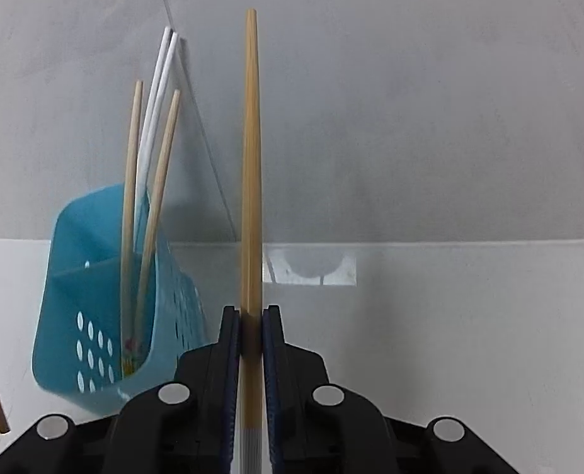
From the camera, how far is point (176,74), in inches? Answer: ~9.4 in
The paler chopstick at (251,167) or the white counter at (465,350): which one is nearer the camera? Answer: The paler chopstick
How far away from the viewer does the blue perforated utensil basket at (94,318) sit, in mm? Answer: ~250 mm
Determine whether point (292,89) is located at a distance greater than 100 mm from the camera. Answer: Yes
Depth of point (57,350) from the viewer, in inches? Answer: ~7.7 in
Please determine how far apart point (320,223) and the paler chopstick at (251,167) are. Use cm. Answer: ~21.6 cm
